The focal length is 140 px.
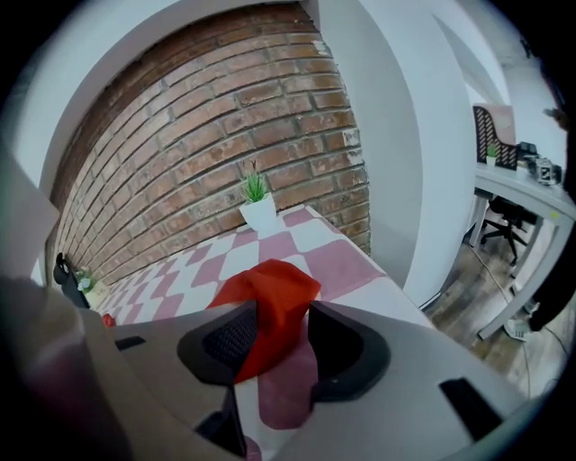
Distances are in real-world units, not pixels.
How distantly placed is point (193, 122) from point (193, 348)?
448 millimetres

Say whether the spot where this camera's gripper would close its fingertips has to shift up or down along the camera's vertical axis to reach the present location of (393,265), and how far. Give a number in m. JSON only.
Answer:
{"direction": "down", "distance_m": 0.047}

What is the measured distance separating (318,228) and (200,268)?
24.9cm

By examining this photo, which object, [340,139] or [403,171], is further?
[340,139]

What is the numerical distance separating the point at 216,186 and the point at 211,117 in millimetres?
186

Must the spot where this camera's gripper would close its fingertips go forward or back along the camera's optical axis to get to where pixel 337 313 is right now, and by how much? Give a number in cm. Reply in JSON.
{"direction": "back", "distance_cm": 3.6}

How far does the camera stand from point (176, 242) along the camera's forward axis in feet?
1.255

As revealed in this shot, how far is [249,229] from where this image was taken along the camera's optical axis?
344 millimetres

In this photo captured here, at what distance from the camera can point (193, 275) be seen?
0.239 metres

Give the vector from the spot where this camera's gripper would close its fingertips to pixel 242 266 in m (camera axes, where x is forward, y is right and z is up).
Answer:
(0.109, -0.062, 0.003)

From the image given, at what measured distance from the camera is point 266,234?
285mm

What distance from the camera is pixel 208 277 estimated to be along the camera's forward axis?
0.704 ft

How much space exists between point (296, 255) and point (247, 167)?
27.0cm

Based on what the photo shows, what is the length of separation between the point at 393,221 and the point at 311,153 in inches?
12.01

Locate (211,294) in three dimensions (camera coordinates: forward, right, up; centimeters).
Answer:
(17.5, -10.7, -8.6)

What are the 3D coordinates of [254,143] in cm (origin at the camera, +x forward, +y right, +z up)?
(30.5, -7.7, 23.5)

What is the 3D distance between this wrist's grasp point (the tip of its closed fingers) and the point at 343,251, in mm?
109

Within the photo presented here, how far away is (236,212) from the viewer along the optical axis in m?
0.375

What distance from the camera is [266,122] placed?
285 millimetres

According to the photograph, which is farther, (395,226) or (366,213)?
(366,213)

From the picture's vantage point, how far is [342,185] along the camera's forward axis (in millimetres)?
382

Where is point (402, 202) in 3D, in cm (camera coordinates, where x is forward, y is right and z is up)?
(27.8, 30.2, 8.5)

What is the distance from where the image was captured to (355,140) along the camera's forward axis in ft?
1.073

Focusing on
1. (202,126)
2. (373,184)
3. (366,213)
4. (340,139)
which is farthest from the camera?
(366,213)

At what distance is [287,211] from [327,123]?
271 millimetres

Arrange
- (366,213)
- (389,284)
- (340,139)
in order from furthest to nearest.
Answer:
1. (366,213)
2. (340,139)
3. (389,284)

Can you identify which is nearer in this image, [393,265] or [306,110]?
[306,110]
